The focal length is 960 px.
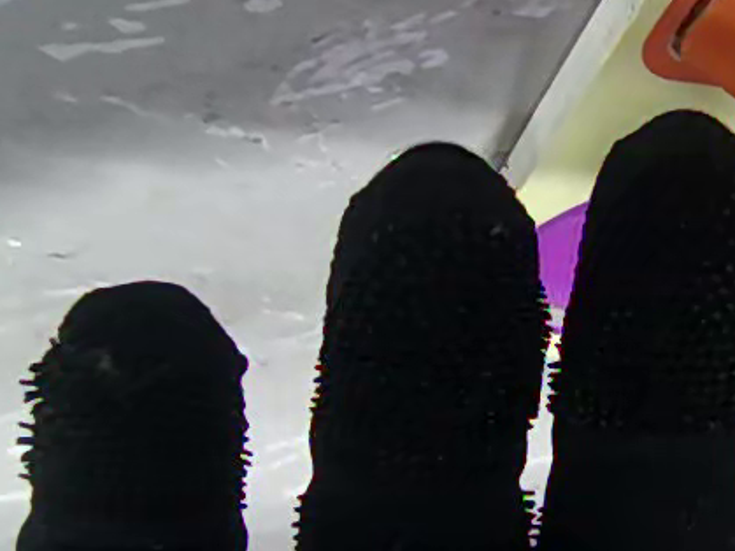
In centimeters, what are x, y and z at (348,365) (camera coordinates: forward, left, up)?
(9.3, 0.1, -0.9)

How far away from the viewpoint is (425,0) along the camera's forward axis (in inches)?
3.71

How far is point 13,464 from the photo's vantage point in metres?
0.203

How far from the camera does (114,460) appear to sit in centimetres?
10.6

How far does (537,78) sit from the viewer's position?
106 millimetres

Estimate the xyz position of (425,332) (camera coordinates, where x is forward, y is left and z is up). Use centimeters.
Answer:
(8.9, -0.6, -0.5)

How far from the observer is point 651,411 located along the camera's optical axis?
0.287 ft

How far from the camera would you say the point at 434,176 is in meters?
0.091

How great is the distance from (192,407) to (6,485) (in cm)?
12.2

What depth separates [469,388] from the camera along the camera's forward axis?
91 mm

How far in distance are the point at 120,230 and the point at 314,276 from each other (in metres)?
0.027

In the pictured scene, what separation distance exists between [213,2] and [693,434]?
6.0 centimetres

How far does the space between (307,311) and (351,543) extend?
0.061 m

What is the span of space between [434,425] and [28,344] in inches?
3.32

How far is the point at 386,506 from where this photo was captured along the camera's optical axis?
9.5 centimetres

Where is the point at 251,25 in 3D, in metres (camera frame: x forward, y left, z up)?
(0.097, 0.010, 0.023)

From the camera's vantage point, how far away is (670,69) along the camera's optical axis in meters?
0.098

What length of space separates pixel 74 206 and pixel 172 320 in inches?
0.94
